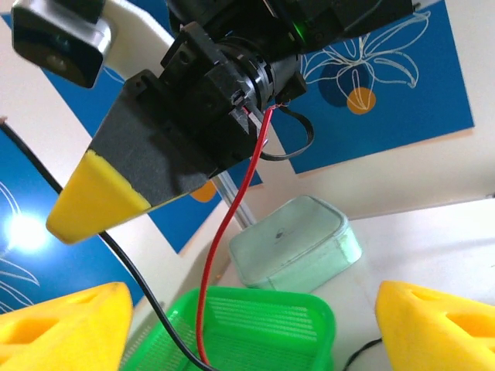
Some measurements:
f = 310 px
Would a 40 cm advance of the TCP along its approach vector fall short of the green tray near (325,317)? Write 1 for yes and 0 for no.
0

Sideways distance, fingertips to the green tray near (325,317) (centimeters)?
10.9 cm to the right

